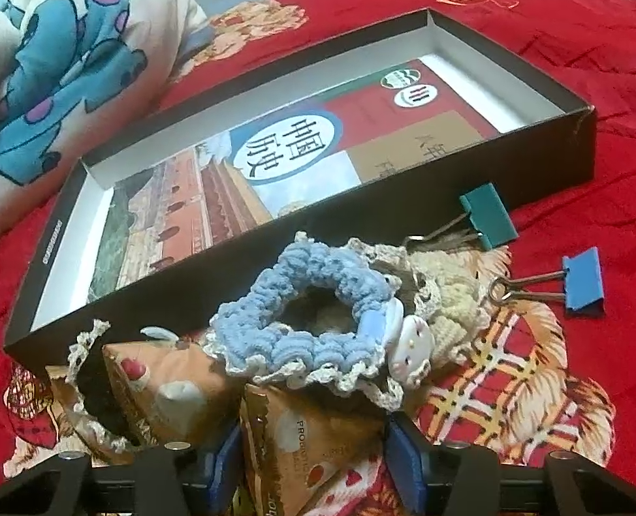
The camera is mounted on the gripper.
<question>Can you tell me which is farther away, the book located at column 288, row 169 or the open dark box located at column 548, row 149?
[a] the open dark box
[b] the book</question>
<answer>b</answer>
